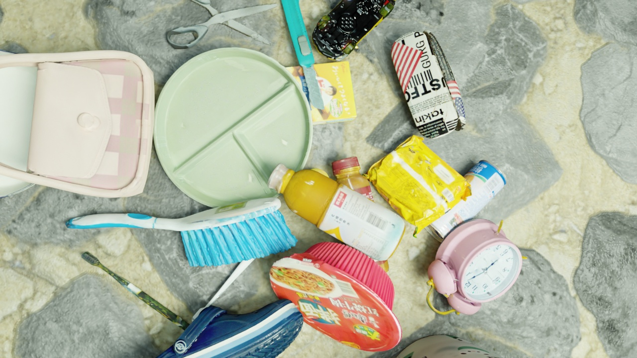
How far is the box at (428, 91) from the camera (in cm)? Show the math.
Edges: (409, 32), (447, 134)
Actual size parallel to the image plane ≈ 16.6 cm
Size in pixels = √((447 − 409)² + (134 − 32)²) = 109 px
Focal length ≈ 460 px
Depth = focal length × actual size / size in pixels = 460 × 16.6 / 109 = 70.1 cm
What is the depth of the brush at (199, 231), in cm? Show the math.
Edges: (66, 226), (279, 206)
Actual size parallel to the image plane ≈ 30.1 cm
Size in pixels = √((279 − 66)² + (226 − 206)²) = 214 px
Depth = focal length × actual size / size in pixels = 460 × 30.1 / 214 = 64.7 cm
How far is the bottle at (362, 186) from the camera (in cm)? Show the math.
Edges: (334, 161), (387, 270)
Actual size parallel to the image plane ≈ 18.0 cm
Size in pixels = √((387 − 334)² + (270 − 161)²) = 121 px
Depth = focal length × actual size / size in pixels = 460 × 18.0 / 121 = 68.4 cm
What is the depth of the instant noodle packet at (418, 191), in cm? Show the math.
Edges: (392, 151), (444, 214)
Actual size parallel to the image plane ≈ 12.1 cm
Size in pixels = √((444 − 392)² + (214 − 151)²) = 82 px
Depth = focal length × actual size / size in pixels = 460 × 12.1 / 82 = 67.9 cm
